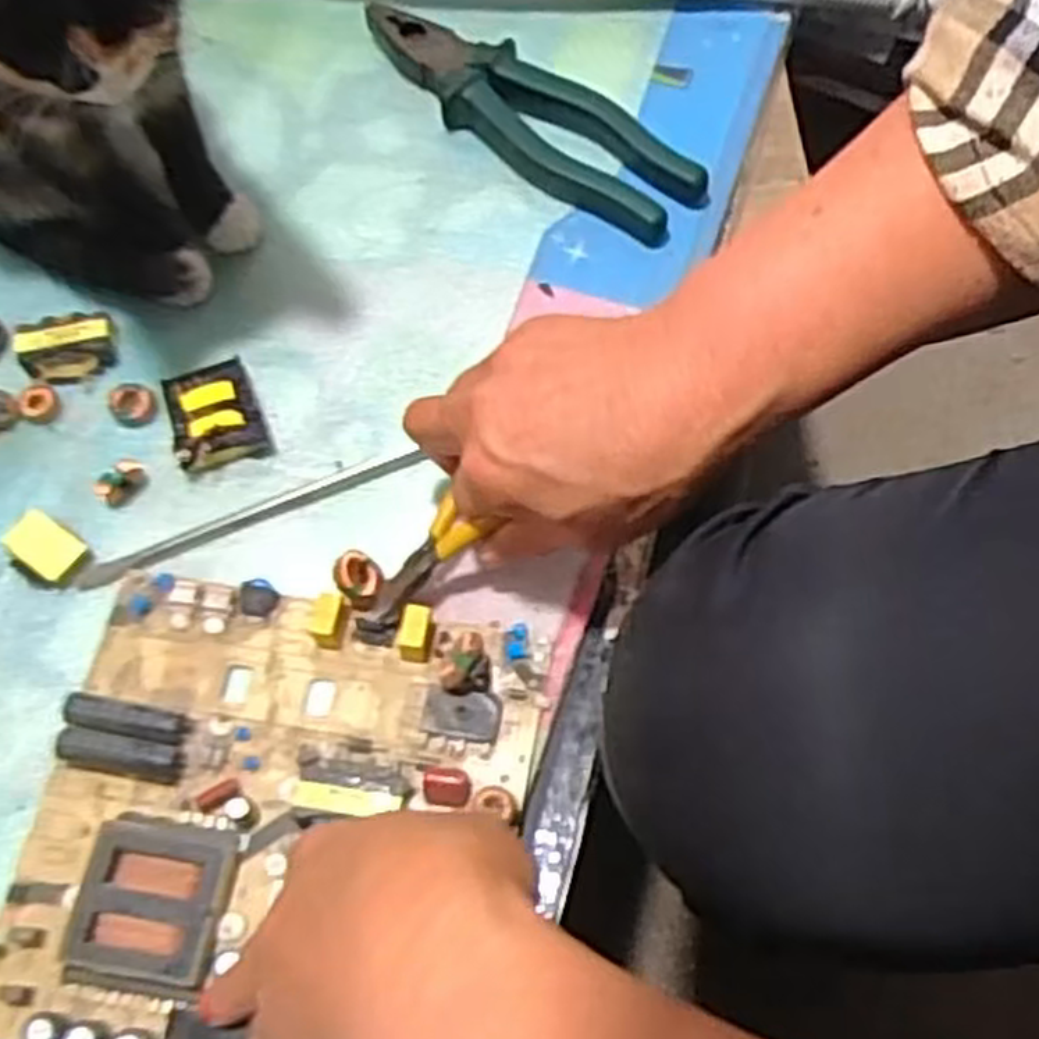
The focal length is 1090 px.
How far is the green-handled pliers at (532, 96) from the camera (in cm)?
53.8
